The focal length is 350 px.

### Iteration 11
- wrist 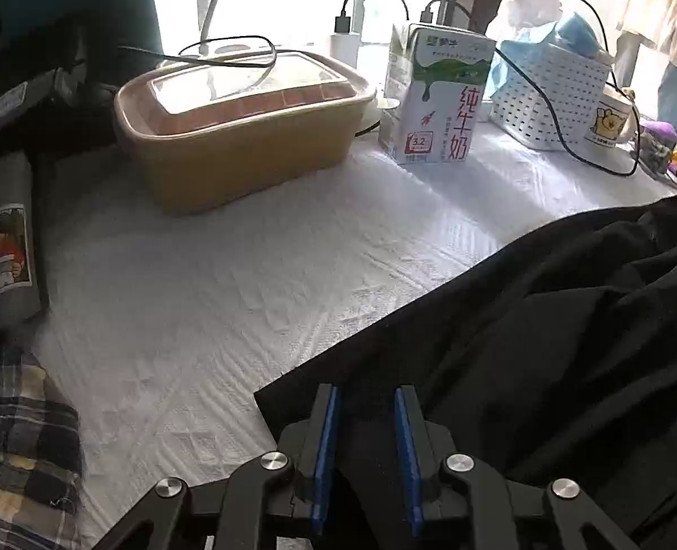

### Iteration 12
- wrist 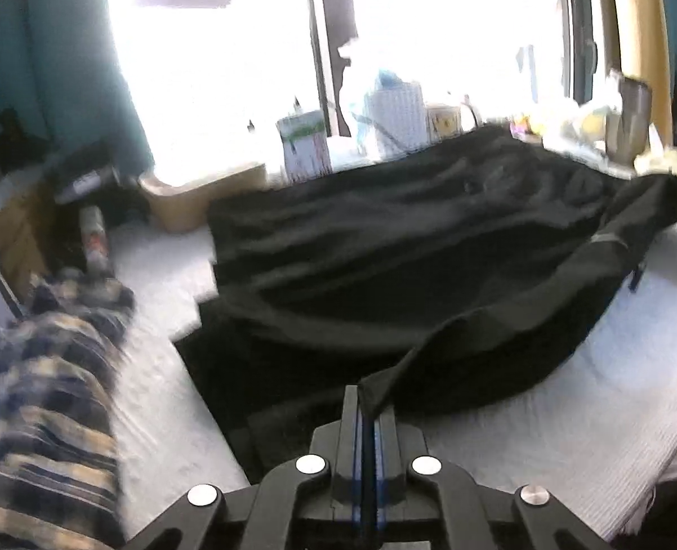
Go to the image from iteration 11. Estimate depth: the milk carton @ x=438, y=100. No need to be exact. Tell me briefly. About 211 millimeters.
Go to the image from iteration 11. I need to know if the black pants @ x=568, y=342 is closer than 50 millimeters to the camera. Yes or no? no
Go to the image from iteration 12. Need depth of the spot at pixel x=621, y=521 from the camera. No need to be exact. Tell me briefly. I'd estimate 78 millimeters.
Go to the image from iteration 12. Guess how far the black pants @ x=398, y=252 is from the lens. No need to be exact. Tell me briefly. Estimated at 228 millimeters.
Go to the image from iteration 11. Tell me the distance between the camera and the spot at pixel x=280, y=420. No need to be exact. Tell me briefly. The depth is 116 millimeters.
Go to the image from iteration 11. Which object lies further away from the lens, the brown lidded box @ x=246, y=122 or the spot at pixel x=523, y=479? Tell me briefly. The brown lidded box @ x=246, y=122 is more distant.
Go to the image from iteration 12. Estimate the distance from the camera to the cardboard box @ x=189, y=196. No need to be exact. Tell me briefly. The depth is 360 millimeters.
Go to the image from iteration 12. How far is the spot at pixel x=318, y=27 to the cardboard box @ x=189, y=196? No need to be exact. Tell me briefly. They're about 413 millimeters apart.
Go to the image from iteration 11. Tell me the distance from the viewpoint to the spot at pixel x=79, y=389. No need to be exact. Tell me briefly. About 116 millimeters from the camera.
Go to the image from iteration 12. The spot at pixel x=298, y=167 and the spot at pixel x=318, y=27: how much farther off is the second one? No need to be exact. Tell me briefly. Approximately 74 millimeters.
